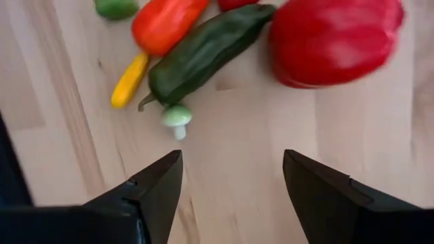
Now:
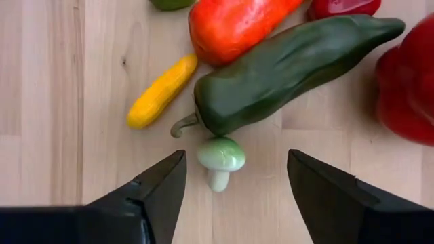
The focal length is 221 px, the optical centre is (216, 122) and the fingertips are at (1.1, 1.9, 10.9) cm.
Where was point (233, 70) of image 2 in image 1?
[167, 63]
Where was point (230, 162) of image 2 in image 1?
[183, 119]
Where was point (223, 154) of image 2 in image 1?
[177, 116]
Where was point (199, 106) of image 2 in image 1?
[151, 89]
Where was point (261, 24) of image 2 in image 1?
[181, 25]
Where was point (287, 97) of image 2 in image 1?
[209, 72]
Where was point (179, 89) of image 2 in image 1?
[141, 76]
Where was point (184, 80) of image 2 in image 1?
[142, 70]
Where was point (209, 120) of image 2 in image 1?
[159, 97]
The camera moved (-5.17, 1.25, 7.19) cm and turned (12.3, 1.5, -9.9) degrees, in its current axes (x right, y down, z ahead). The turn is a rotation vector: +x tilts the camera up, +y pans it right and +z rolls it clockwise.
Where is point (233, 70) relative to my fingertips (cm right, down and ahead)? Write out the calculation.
Match in image 1: (167, 63)
Lens distortion: small
Without the rotation = (167, 63) rotated by (-12.3, -1.5, 9.9) degrees = (169, 104)
Parallax in x = 169 - 233 = -64 px
Pixels from centre = 169 - 216 = -47 px
Depth = (focal length * move right - pixels from centre * move ahead) / parallax = (221 * (-5.17) - (-47) * 7.19) / (-64) = (-1142.57 - (-337.93)) / (-64) = -804.64 / (-64) = 12.6 cm
Right of the camera = (x - centre x) * depth / focal length = (233 - 216) * 12.6 / 221 = 1.0 cm
Down from the camera = (y - centre y) * depth / focal length = (70 - 122) * 12.6 / 221 = -3.0 cm
From the fingertips = (right, down, depth) - fingertips = (1.0, -3.0, 12.6) - (1.1, 1.9, 10.9) = (-0.1, -4.9, 1.7) cm
Between the fingers? no
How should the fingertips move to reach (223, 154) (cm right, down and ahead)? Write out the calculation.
Match in image 1: (177, 116)
Lens distortion: small
Without the rotation = (177, 116) rotated by (-12.3, -1.5, 9.9) degrees = (168, 156)
Parallax in x = 168 - 223 = -55 px
Pixels from centre = 168 - 216 = -48 px
Depth = (focal length * move right - pixels from centre * move ahead) / parallax = (221 * (-5.17) - (-48) * 7.19) / (-55) = (-1142.57 - (-345.12)) / (-55) = -797.45 / (-55) = 14.5 cm
Right of the camera = (x - centre x) * depth / focal length = (223 - 216) * 14.5 / 221 = 0.5 cm
Down from the camera = (y - centre y) * depth / focal length = (154 - 122) * 14.5 / 221 = 2.1 cm
From the fingertips = (right, down, depth) - fingertips = (0.5, 2.1, 14.5) - (1.1, 1.9, 10.9) = (-0.6, 0.2, 3.6) cm
Between the fingers? no
